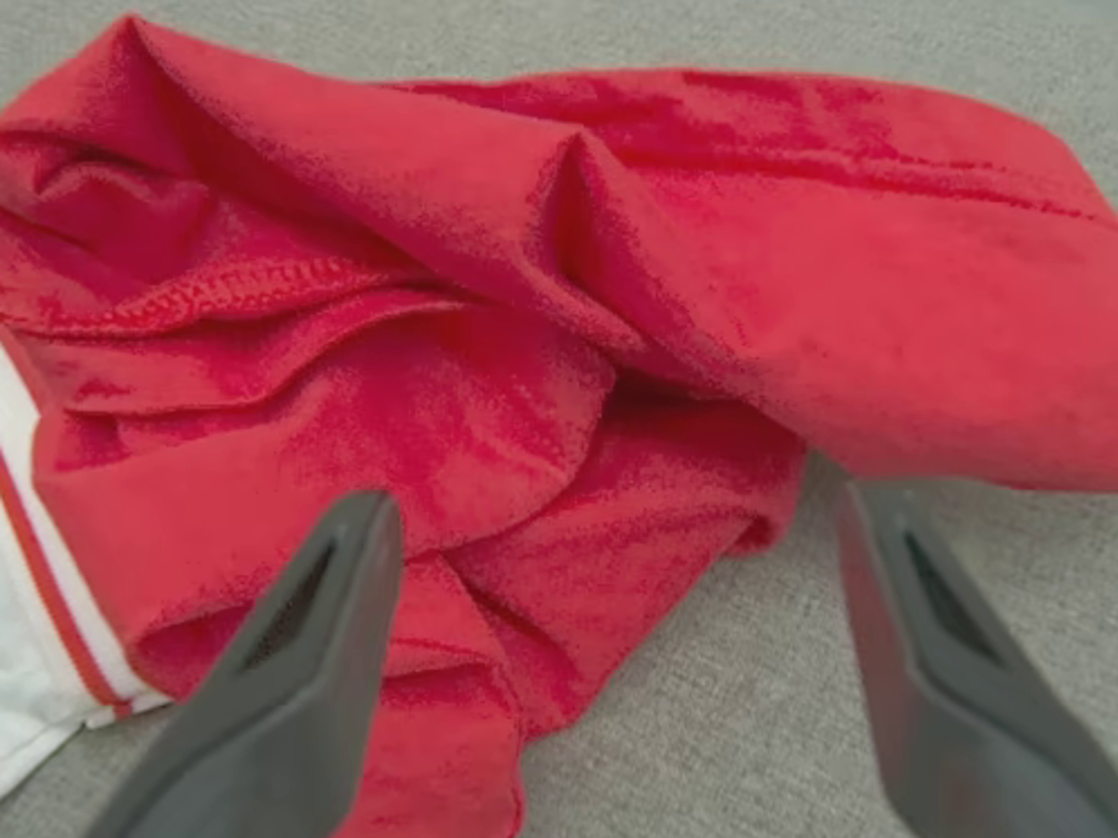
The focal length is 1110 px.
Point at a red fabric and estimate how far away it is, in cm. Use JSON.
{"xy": [535, 297], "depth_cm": 16.4}
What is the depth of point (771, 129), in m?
0.185
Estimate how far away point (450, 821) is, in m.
0.174
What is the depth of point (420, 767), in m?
0.170
